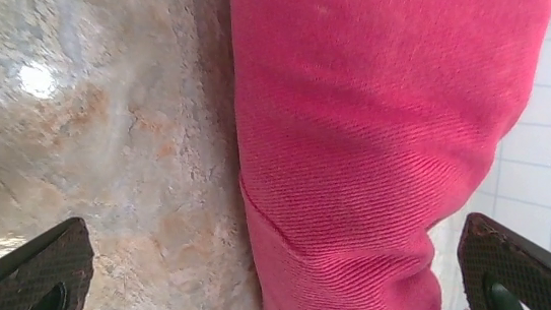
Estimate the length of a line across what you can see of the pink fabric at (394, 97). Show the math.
True span ≈ 9.3 cm
Edges: (235, 97), (527, 97)
Span in the image = 527 − 235 = 292 px
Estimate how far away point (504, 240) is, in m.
0.077
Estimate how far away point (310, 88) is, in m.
0.119
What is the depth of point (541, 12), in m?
0.112
